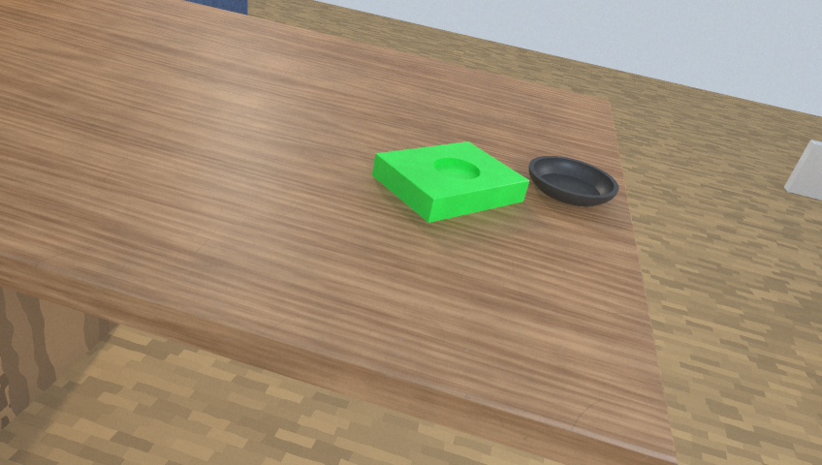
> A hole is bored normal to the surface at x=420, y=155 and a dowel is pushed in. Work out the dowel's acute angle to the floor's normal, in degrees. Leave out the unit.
0
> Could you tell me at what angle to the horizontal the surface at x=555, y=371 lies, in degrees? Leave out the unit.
0
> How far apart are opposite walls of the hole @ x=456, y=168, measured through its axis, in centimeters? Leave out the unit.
4.3
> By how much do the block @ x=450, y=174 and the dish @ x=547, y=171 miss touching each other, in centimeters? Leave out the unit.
2.3
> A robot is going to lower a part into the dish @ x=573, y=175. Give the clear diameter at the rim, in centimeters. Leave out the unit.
7.9
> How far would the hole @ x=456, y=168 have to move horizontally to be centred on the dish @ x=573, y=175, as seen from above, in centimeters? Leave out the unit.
12.7
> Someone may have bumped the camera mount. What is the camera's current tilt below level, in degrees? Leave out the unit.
31
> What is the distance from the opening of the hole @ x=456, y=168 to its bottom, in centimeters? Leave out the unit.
0.6
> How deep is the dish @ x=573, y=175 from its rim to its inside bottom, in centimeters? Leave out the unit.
1.4
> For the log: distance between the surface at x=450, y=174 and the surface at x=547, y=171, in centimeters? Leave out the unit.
13.0
